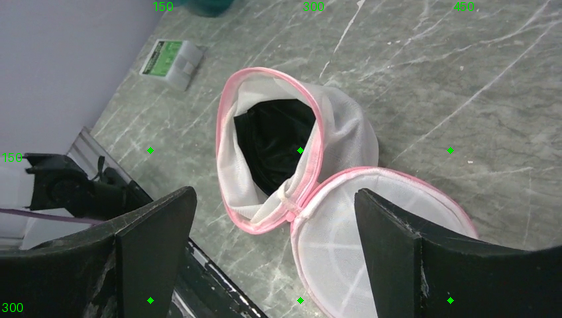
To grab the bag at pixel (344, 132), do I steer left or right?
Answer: right
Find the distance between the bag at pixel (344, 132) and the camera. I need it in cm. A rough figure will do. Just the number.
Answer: 26
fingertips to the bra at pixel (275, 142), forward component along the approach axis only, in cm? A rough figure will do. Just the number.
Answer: 16
